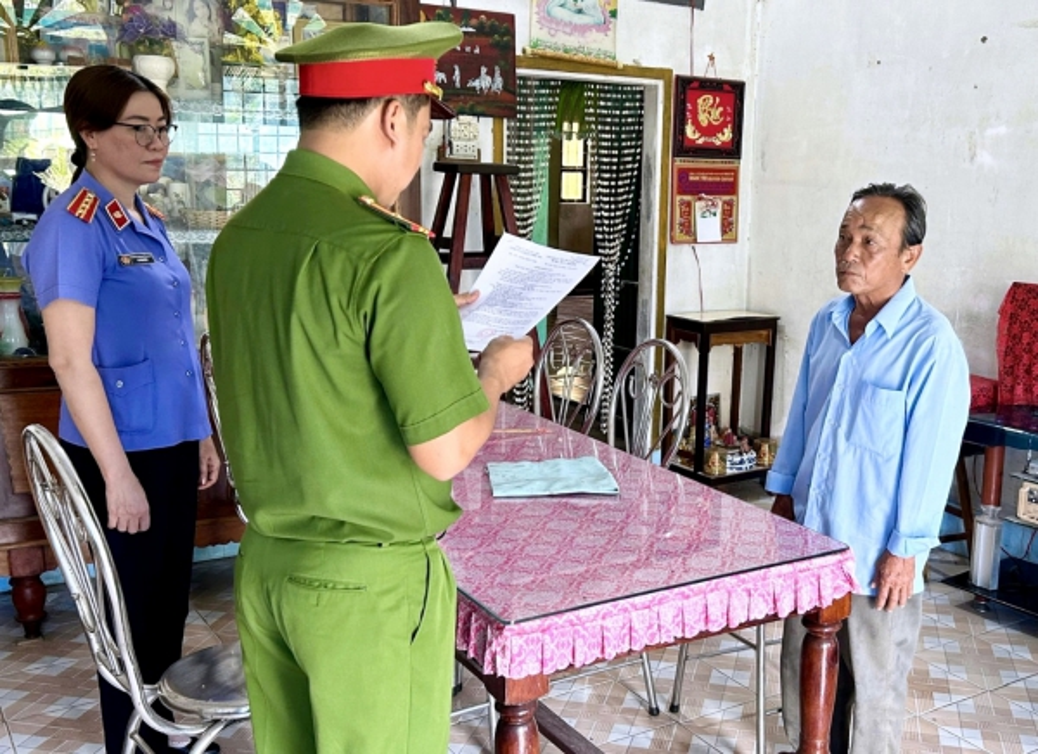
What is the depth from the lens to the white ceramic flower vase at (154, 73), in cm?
357.4
